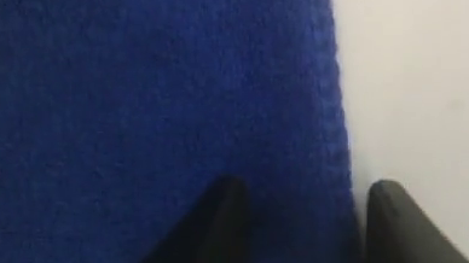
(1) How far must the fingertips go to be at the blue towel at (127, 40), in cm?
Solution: 5.0
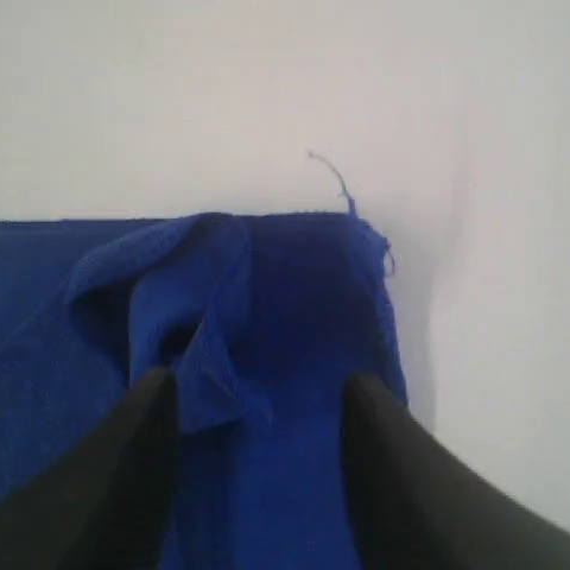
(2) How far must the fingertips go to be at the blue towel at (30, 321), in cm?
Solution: 17.9
